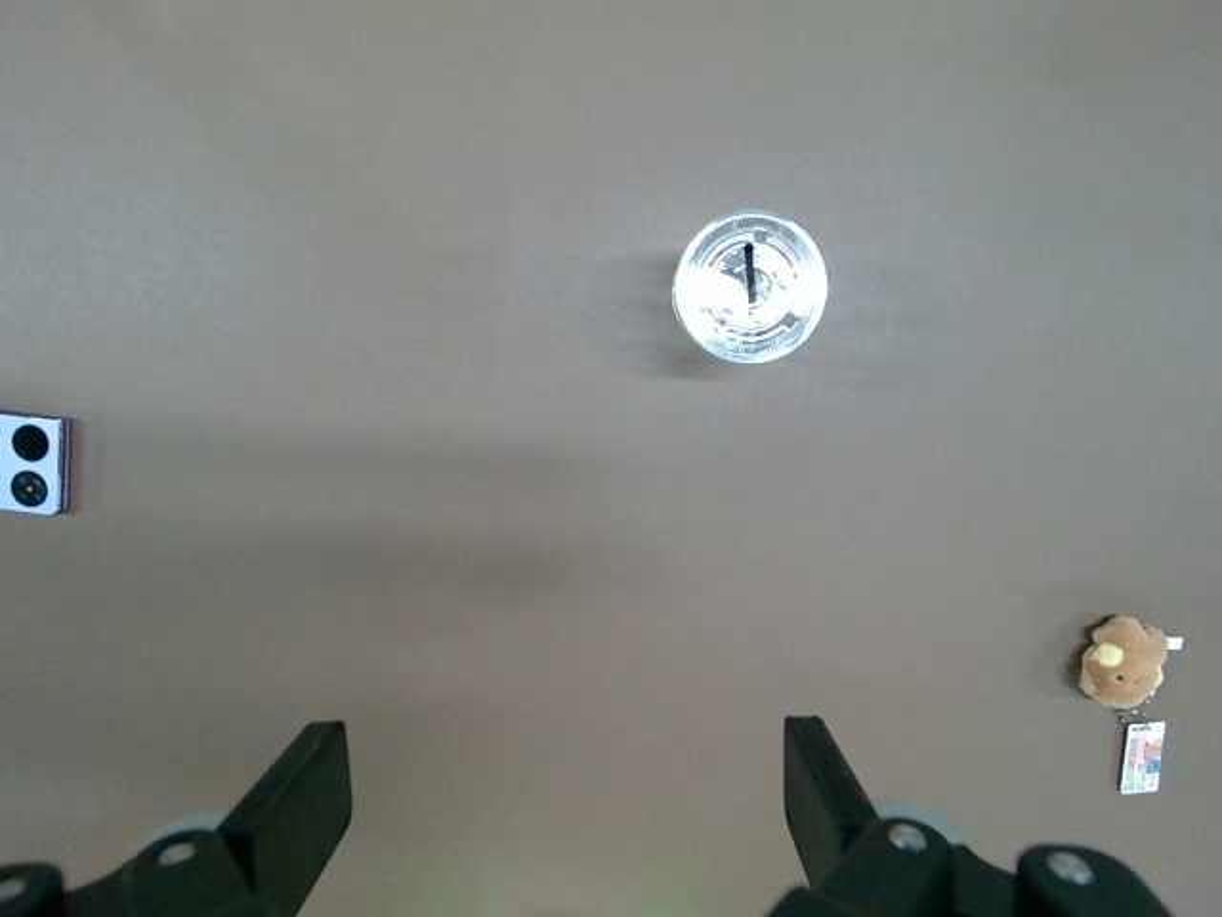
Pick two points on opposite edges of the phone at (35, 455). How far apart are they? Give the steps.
Physical size ≈ 8.7 cm
Endpoints: (35, 415), (35, 514)
Size in pixels = 514 − 415 = 99 px
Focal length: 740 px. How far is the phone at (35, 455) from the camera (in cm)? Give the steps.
Distance from the camera = focal length × physical size / size in pixels = 740 × 8.7 / 99 = 65.0 cm
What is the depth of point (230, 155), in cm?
60.7
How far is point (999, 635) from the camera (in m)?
0.653
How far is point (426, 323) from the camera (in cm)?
62.4
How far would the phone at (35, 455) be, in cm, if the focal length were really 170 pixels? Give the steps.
Distance from the camera = focal length × physical size / size in pixels = 170 × 8.7 / 99 = 14.9 cm
